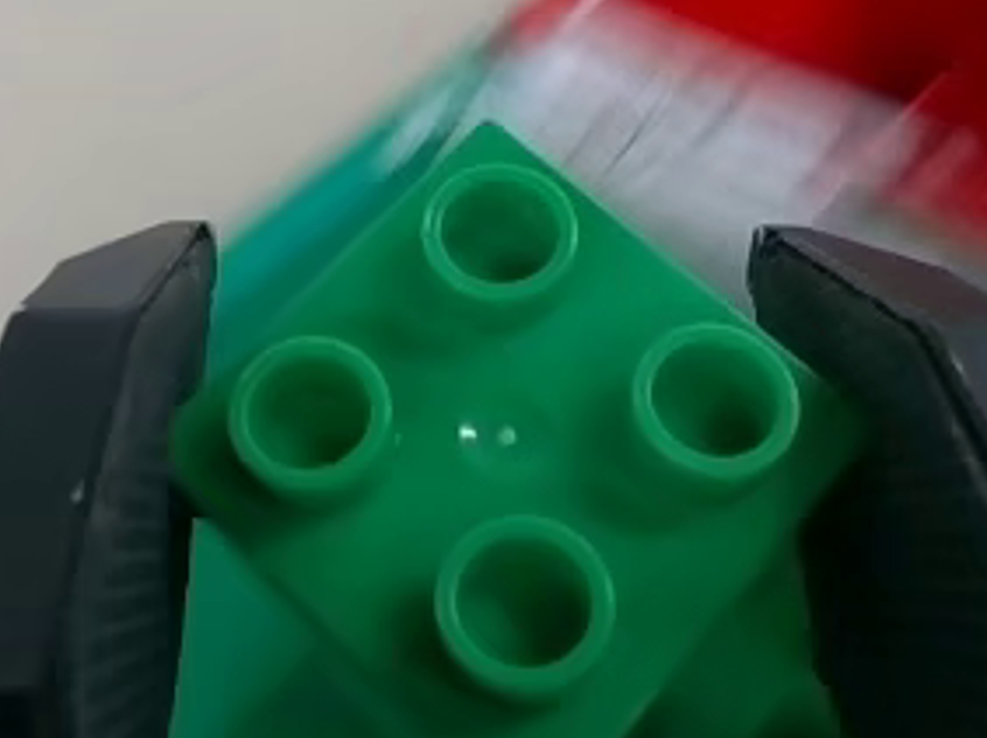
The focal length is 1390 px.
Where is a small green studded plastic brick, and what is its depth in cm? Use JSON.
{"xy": [512, 459], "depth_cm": 8.2}
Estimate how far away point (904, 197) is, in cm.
17.8
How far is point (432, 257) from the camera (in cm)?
8.6
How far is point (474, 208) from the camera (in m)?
0.089
